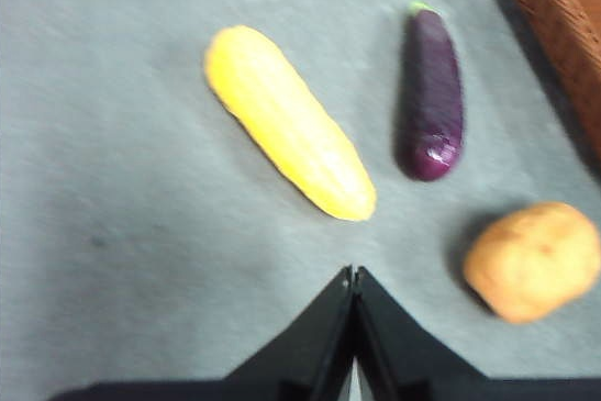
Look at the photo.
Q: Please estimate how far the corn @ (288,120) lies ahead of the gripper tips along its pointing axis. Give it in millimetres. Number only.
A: 154
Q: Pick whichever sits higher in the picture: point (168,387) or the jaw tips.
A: the jaw tips
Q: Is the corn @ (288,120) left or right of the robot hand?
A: left
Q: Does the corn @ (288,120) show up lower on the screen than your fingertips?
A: no
